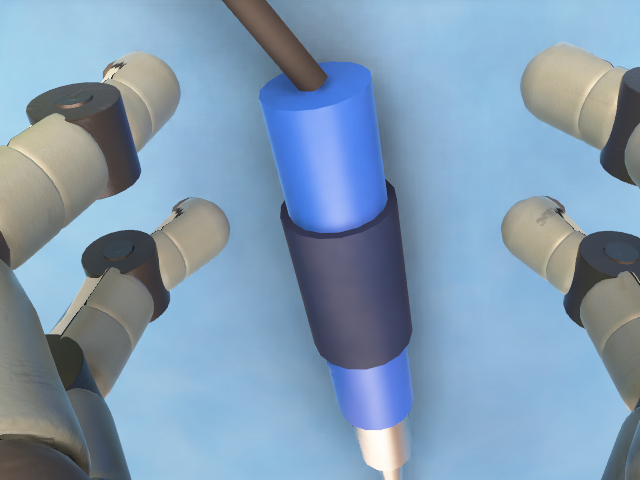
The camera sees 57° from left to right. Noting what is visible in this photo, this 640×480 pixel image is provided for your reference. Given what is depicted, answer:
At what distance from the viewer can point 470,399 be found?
23.9 cm

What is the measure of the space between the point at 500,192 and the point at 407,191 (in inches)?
1.10

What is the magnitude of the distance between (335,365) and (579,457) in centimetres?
14.1

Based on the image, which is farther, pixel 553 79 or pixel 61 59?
pixel 61 59

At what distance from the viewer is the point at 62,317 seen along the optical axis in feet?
0.403

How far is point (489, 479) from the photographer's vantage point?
10.81 inches

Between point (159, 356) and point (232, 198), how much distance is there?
8.7 centimetres

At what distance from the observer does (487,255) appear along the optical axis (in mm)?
192

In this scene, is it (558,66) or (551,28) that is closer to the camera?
(558,66)

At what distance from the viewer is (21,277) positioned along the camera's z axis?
0.698ft

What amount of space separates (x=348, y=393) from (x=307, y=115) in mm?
103

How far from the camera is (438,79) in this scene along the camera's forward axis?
156mm

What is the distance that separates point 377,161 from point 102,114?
0.071 m

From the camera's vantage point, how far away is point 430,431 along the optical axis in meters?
0.254

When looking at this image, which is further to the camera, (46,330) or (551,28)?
(46,330)

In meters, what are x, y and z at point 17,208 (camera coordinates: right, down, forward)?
(-0.044, -0.005, 0.085)

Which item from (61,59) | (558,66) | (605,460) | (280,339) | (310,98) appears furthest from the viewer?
(605,460)

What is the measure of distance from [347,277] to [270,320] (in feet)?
0.224

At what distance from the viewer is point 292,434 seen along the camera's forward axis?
26.3 cm

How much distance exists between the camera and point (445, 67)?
15.4cm

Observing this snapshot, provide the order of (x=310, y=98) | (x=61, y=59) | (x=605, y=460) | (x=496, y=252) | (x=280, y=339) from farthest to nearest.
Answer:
(x=605, y=460) → (x=280, y=339) → (x=496, y=252) → (x=61, y=59) → (x=310, y=98)

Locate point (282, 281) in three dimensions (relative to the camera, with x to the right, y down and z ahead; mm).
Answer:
(-13, 15, 206)

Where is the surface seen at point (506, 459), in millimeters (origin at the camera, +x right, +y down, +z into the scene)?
(84, 99, 264)
